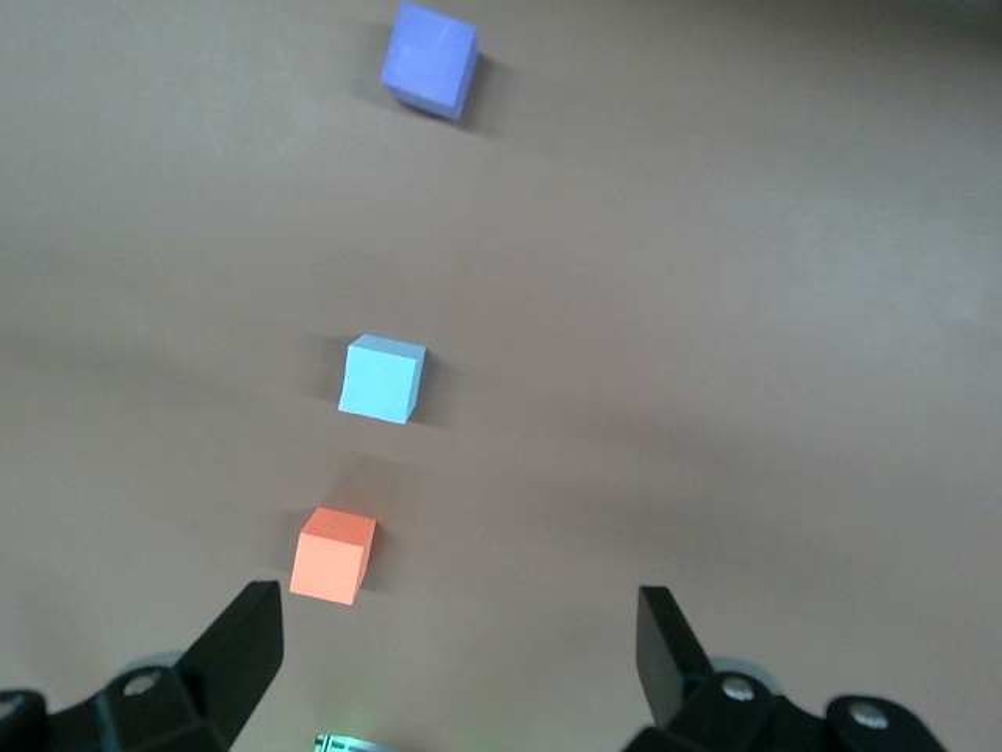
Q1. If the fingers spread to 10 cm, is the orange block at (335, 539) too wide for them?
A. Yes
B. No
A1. B.

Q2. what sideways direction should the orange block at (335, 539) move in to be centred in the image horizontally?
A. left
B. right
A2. B.

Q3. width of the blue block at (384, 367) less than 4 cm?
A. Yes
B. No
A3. B.

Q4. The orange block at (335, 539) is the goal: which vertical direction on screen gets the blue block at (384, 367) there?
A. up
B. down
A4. B.

